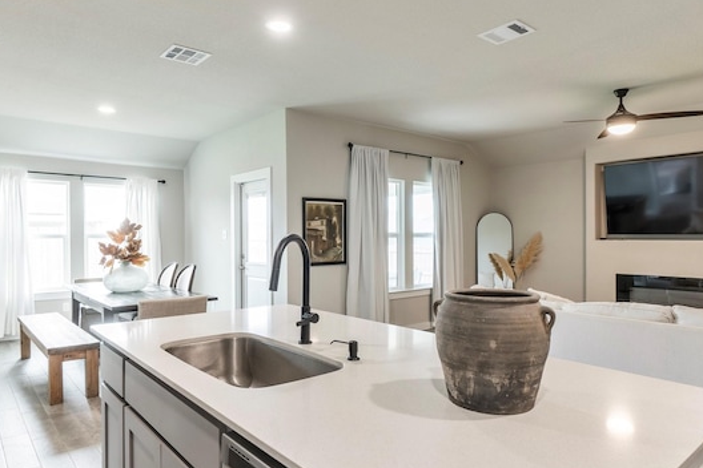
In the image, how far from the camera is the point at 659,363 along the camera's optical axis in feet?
9.07

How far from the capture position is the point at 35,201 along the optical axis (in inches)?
240

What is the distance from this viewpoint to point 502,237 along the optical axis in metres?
6.99

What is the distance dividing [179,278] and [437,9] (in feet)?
12.9

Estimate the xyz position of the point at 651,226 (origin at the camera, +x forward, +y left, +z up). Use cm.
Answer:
(556, -364, 9)

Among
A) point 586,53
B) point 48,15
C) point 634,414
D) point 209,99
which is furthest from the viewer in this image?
point 209,99

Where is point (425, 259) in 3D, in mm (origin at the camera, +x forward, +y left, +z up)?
(6323, -1014, -357)

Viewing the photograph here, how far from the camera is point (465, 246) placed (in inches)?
270

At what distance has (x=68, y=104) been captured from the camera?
15.5 ft

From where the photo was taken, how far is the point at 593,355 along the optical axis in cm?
304

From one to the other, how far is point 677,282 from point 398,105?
3.87 m

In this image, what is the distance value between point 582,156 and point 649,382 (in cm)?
561

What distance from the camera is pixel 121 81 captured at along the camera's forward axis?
4.01 metres

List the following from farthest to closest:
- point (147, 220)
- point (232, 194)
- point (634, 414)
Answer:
point (147, 220) → point (232, 194) → point (634, 414)

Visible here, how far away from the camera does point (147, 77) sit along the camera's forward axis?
392 cm

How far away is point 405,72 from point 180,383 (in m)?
3.16

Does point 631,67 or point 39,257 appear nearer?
point 631,67

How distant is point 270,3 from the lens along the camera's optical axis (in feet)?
8.63

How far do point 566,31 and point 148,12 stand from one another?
2614 mm

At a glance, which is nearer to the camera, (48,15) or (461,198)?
(48,15)

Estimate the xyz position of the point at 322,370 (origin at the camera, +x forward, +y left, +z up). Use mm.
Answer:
(1611, 100, -476)

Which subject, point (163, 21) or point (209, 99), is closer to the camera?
point (163, 21)

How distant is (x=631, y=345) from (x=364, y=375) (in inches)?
88.9
